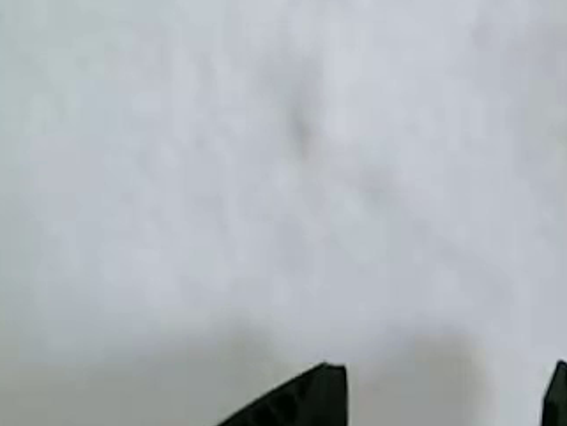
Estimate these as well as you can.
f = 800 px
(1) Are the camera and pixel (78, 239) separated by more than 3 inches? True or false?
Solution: true
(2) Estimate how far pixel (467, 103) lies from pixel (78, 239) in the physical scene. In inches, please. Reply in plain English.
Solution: The distance separating pixel (78, 239) and pixel (467, 103) is roughly 3.0 inches.
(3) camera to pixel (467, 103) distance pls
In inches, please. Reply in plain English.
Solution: In this image, the depth of pixel (467, 103) is roughly 5.9 inches.
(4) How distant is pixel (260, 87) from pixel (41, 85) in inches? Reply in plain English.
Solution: A straight line from pixel (41, 85) to pixel (260, 87) would be 1.6 inches long.
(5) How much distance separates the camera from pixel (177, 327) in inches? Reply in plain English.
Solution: The estimated depth of pixel (177, 327) from the camera is 5.7 inches.
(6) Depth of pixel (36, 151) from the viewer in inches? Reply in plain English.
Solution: Pixel (36, 151) appears at a camera distance of 6.2 inches.
